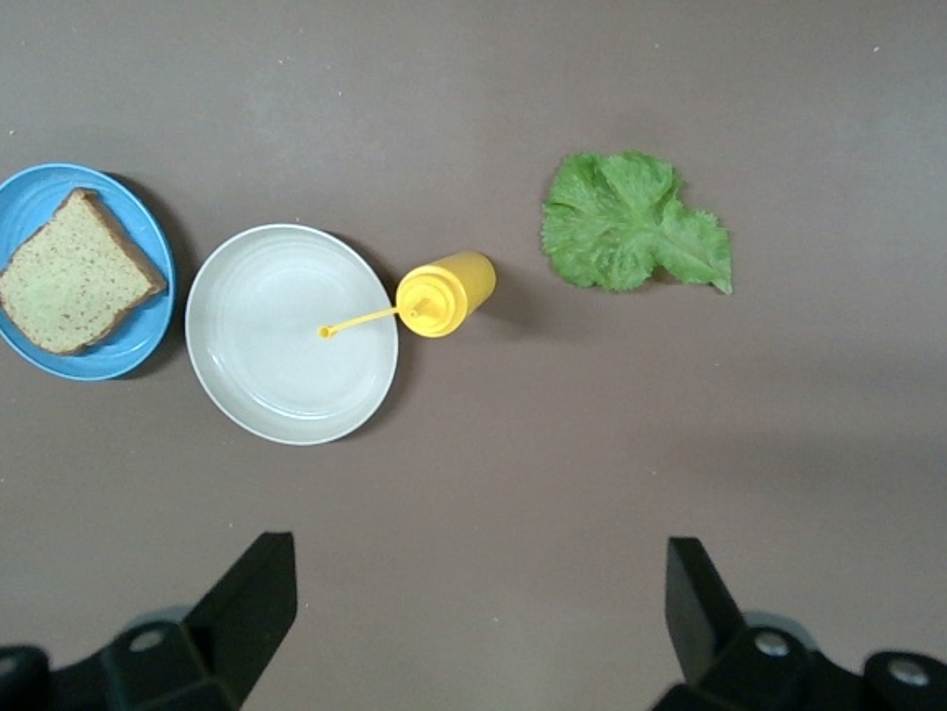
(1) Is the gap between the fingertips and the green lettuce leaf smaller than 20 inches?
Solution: Yes.
